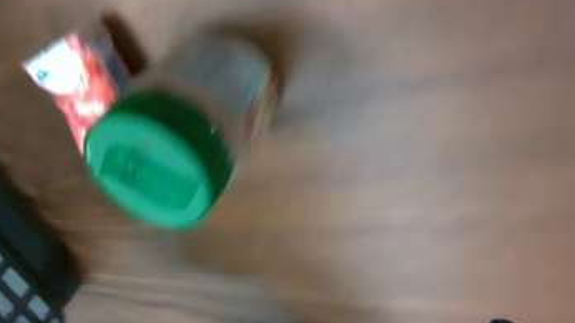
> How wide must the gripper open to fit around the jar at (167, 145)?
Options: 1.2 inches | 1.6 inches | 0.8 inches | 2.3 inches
2.3 inches
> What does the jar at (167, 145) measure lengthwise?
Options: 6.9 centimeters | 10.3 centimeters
10.3 centimeters
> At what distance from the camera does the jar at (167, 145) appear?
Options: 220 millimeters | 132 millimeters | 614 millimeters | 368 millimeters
220 millimeters
